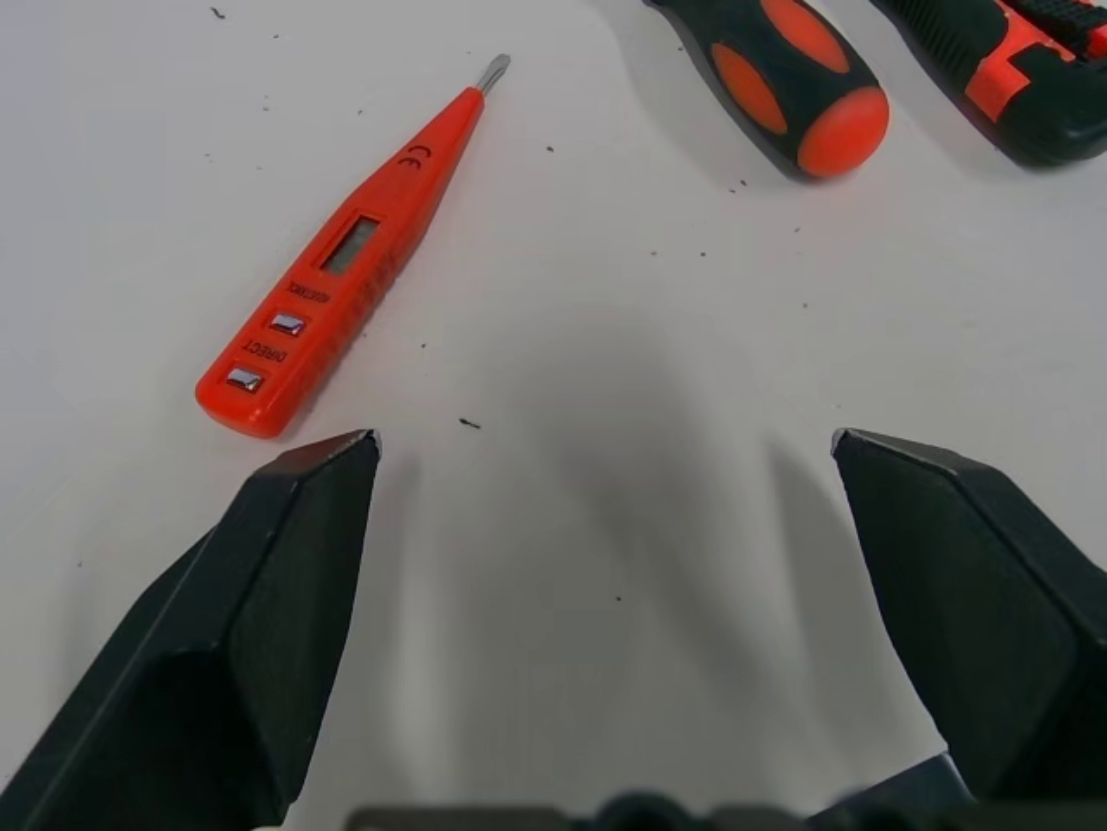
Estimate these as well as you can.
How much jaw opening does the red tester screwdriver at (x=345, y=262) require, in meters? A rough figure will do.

Roughly 0.02 meters.

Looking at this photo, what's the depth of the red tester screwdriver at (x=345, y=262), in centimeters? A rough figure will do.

Its depth is about 14 centimeters.

